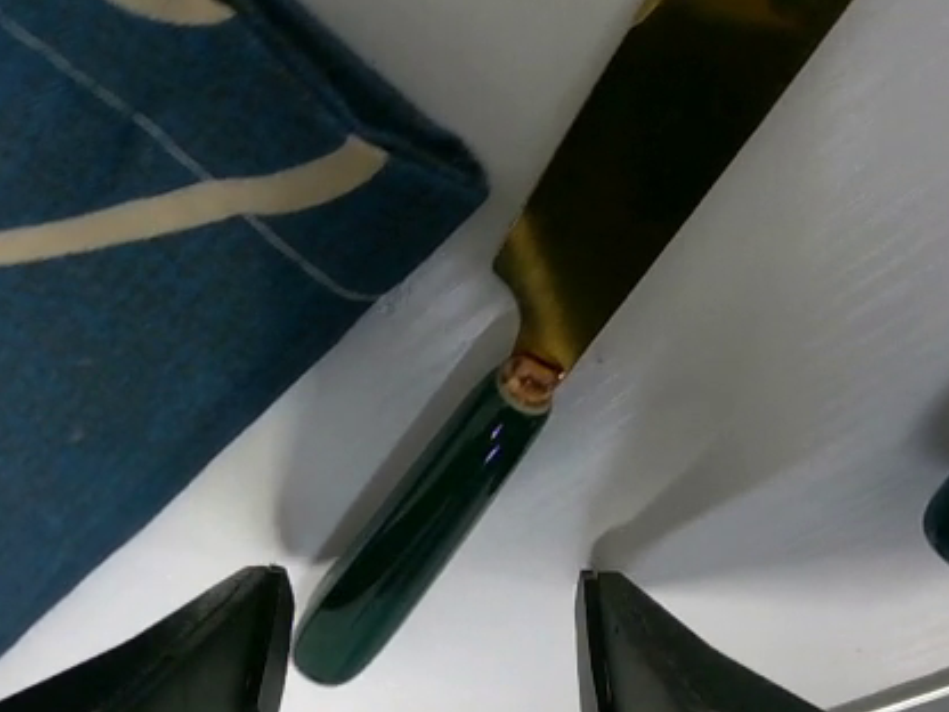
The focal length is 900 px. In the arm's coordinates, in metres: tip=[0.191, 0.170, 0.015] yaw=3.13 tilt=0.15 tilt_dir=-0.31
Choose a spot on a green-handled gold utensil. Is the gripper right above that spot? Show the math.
Green-handled gold utensil: pixel (735, 14)
Spot straight below the gripper: (430, 592)
Error right in the picture ~ 0.030 m
Error up in the picture ~ 0.090 m
Picture right, in the arm's axes = (cos(yaw), sin(yaw)) = (cos(3.13), sin(3.13)) = (-1.000, 0.012)
Picture up, in the arm's axes = (-sin(yaw), cos(yaw)) = (-0.012, -1.000)
Move = error right * picture right + error up * picture up = 0.030 * (-1.000, 0.012) + 0.090 * (-0.012, -1.000) = (-0.031, -0.090) m
New position = tip + move = (0.191, 0.170) + (-0.031, -0.090) = (0.160, 0.080) m
Length of the move = sqrt((-0.031)**2 + (-0.090)**2) = 0.095 m
Lined up (within 0.02 m)? 0.095 >= 0.02, so no
